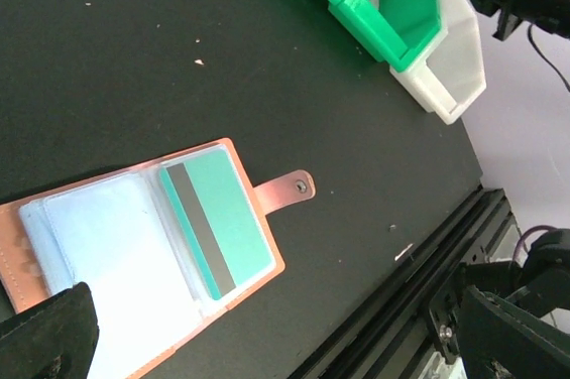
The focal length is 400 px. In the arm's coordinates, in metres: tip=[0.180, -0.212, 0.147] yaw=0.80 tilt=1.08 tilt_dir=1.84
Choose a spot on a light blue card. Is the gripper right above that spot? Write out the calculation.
Light blue card: pixel (104, 243)
Spot straight below the gripper: (78, 328)
Offset right in the image ~ 0.001 m
Offset up in the image ~ 0.040 m
Image right, in the arm's axes = (cos(yaw), sin(yaw)) = (cos(0.80), sin(0.80)) = (0.697, 0.717)
Image up, in the arm's axes = (-sin(yaw), cos(yaw)) = (-0.717, 0.697)
Move = offset right * image right + offset up * image up = 0.001 * (0.697, 0.717) + 0.040 * (-0.717, 0.697) = (-0.028, 0.029) m
Goal = tip + move = (0.180, -0.212) + (-0.028, 0.029) = (0.152, -0.183) m
Length of the move = sqrt((-0.028)**2 + 0.029**2) = 0.040 m
Lined up (within 0.02 m)? 0.040 >= 0.02, so no
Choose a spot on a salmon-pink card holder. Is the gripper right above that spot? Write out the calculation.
Salmon-pink card holder: pixel (255, 277)
Spot straight below the gripper: (78, 328)
Offset right in the image ~ 0.102 m
Offset up in the image ~ 0.035 m
Image right, in the arm's axes = (cos(yaw), sin(yaw)) = (cos(0.80), sin(0.80)) = (0.697, 0.717)
Image up, in the arm's axes = (-sin(yaw), cos(yaw)) = (-0.717, 0.697)
Move = offset right * image right + offset up * image up = 0.102 * (0.697, 0.717) + 0.035 * (-0.717, 0.697) = (0.046, 0.098) m
Goal = tip + move = (0.180, -0.212) + (0.046, 0.098) = (0.226, -0.114) m
Length of the move = sqrt(0.046**2 + 0.098**2) = 0.108 m
Lined up (within 0.02 m)? 0.108 >= 0.02, so no
